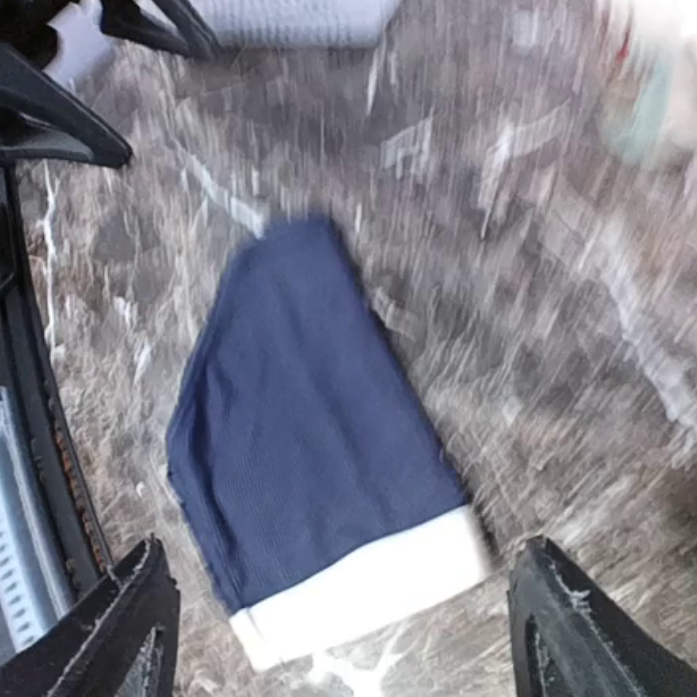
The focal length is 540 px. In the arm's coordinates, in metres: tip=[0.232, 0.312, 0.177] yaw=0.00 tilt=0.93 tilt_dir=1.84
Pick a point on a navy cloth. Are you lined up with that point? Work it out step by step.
Navy cloth: at (308, 458)
Where the gripper would land if lowered vertically: (459, 564)
Offset right in the image ≈ -0.078 m
Offset up in the image ≈ 0.058 m
Image right, in the arm's axes = (cos(yaw), sin(yaw)) = (cos(0.00), sin(0.00)) = (1.000, 0.000)
Image up, in the arm's axes = (-sin(yaw), cos(yaw)) = (0.000, 1.000)
Move = offset right · image right + offset up · image up = -0.078 · (1.000, 0.000) + 0.058 · (0.000, 1.000) = (-0.078, 0.058) m
New position = tip + move = (0.232, 0.312) + (-0.078, 0.058) = (0.154, 0.370) m
Length of the move = √((-0.078)² + 0.058²) = 0.097 m
Lined up (within 0.02 m)? 0.097 ≥ 0.02, so no
